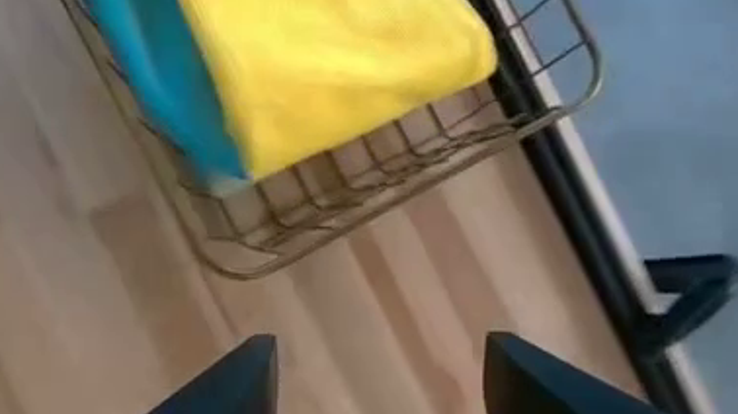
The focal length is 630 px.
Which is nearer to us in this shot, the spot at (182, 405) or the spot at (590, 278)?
the spot at (182, 405)

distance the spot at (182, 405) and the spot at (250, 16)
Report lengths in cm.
~26.0 centimetres

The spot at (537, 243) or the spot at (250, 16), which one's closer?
the spot at (250, 16)

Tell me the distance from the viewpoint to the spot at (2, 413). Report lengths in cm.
~33.7 centimetres

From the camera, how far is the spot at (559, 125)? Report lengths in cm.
~45.7 centimetres

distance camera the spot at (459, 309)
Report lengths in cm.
~42.5 centimetres

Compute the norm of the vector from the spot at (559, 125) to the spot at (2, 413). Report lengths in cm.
~39.8 centimetres

